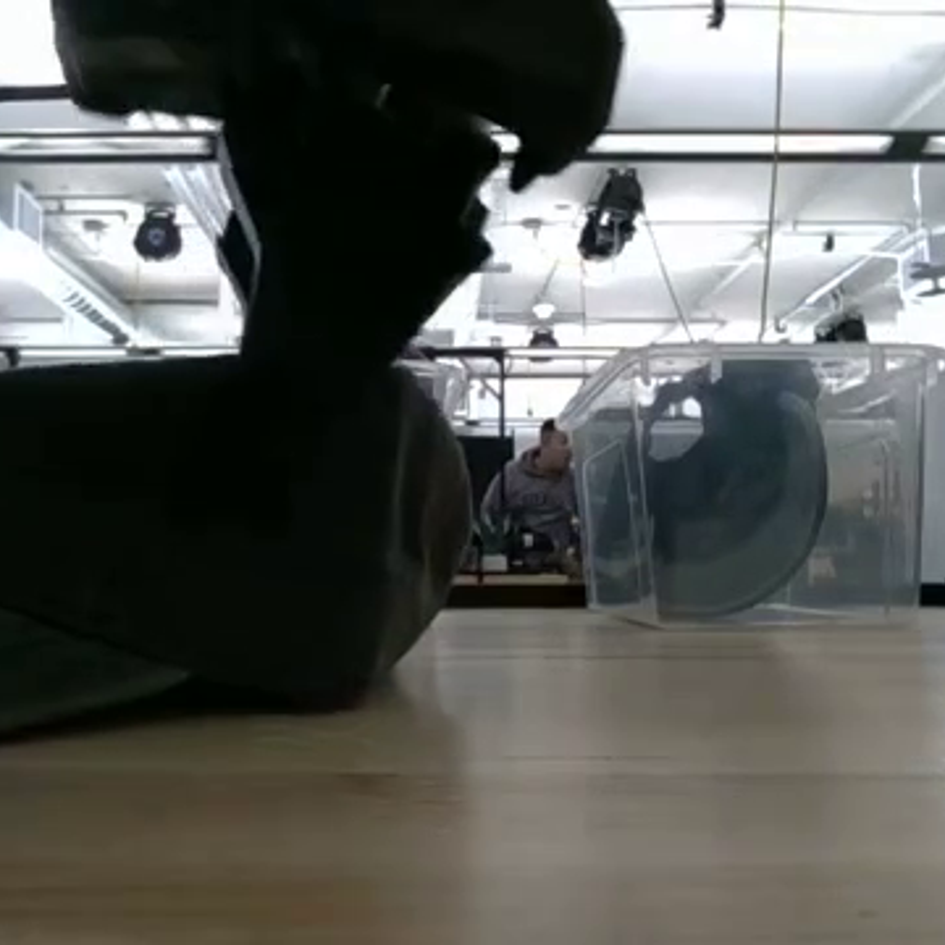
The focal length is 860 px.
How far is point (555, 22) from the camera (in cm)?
14.1
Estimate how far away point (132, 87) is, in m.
0.23
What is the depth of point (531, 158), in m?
0.16
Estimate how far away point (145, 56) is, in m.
0.21
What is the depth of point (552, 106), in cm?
14.1
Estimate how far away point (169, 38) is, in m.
0.20
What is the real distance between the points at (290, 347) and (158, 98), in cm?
9.5
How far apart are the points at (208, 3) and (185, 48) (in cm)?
1.5
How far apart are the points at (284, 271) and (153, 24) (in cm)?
6.6
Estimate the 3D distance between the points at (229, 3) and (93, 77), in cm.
4.8
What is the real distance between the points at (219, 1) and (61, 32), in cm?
3.6
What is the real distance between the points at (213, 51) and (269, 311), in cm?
7.2
